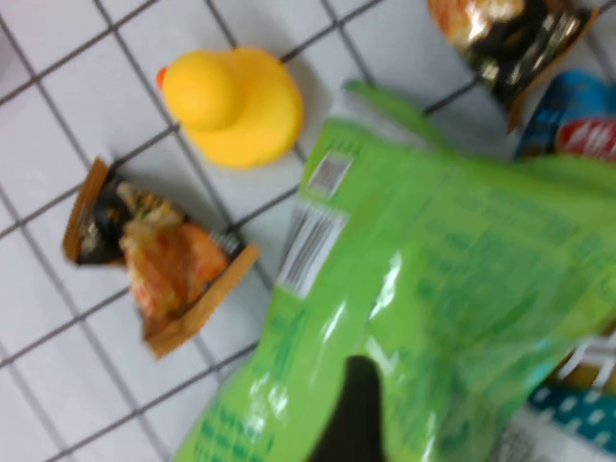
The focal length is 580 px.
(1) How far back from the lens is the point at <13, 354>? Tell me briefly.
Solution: Approximately 0.252 m.
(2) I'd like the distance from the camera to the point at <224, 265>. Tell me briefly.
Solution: Close to 0.235 m.
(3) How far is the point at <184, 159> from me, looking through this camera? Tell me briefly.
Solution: Approximately 0.244 m.
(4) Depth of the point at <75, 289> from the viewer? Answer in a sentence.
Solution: The depth is 0.249 m.
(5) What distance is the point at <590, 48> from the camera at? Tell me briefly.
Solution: Estimated at 0.229 m.
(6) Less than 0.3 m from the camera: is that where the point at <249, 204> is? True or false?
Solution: true
